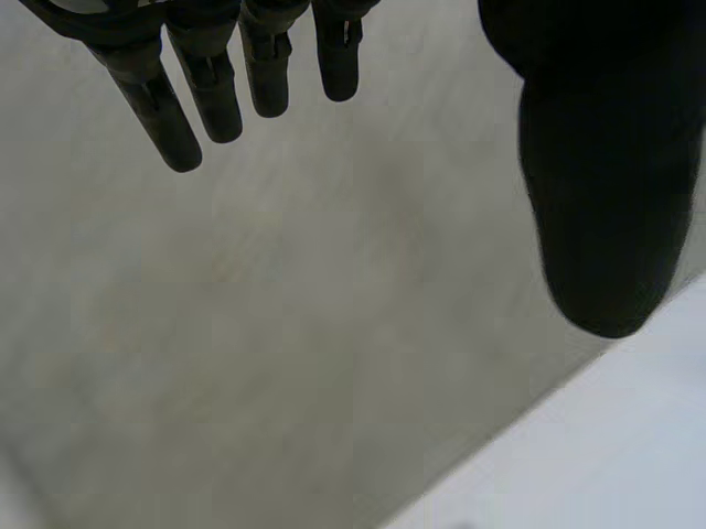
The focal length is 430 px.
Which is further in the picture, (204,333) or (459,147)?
(459,147)

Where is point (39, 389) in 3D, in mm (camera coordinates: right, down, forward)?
(-372, 144, 507)

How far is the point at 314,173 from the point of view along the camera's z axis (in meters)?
0.622

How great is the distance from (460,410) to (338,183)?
382 millimetres

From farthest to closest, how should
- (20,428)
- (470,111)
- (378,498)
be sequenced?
(470,111), (378,498), (20,428)

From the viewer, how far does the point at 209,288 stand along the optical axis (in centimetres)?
56.8

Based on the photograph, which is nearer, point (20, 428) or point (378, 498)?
point (20, 428)

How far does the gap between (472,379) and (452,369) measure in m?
0.037

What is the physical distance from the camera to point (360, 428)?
601 mm

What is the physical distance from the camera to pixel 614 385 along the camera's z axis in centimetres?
62.5

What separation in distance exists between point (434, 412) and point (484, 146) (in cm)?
42.7

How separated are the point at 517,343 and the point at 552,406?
0.347ft

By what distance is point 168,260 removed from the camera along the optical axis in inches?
21.97

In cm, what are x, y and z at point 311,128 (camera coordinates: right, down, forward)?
(-6.2, -20.3, 62.7)

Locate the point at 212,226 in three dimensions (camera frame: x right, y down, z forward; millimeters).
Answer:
(-189, -56, 577)

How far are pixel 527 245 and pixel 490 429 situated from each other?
29.7 centimetres

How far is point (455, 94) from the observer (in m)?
0.696

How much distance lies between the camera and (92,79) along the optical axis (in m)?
0.556

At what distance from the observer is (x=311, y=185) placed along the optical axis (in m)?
0.619

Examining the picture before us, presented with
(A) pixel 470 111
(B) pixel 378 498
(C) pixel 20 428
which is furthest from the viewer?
(A) pixel 470 111

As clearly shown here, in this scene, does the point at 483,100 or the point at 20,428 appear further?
the point at 483,100

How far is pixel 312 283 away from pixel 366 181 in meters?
0.173

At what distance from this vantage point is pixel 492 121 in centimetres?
71.0
